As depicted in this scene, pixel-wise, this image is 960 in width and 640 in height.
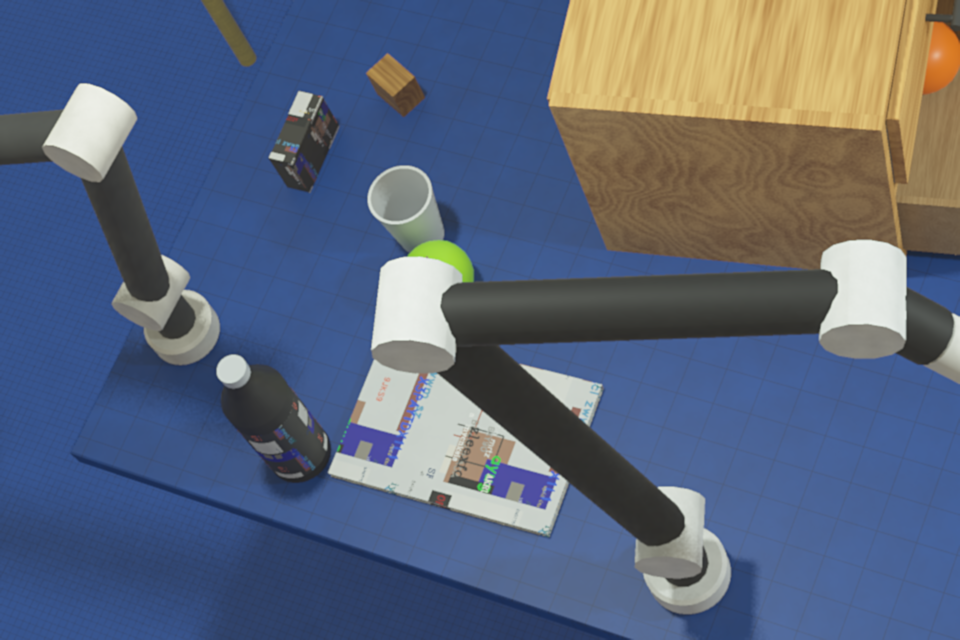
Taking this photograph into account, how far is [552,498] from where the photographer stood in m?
2.219

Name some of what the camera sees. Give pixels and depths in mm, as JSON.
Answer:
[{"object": "box", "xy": [304, 141], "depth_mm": 2415}, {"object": "block", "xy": [395, 85], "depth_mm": 2439}]

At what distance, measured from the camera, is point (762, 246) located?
2.248 metres

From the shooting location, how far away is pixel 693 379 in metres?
2.250

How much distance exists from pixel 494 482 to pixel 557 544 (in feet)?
0.308

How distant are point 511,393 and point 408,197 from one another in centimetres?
67.0

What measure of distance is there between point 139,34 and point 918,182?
63.50 inches

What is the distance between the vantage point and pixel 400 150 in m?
2.455

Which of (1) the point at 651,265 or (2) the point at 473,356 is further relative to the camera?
(1) the point at 651,265

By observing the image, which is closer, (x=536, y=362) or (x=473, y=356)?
(x=473, y=356)

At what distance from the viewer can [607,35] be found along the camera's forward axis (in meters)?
2.092

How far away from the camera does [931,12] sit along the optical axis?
7.057ft

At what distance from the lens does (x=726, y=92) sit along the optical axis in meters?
2.034

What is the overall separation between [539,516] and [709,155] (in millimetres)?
410

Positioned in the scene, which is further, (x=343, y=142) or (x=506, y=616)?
(x=506, y=616)

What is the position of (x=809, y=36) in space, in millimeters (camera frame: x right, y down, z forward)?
(308, -265, 2039)

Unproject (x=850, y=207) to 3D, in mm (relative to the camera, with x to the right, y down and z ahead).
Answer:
(361, -110, 2127)

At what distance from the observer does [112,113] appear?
1.917 m
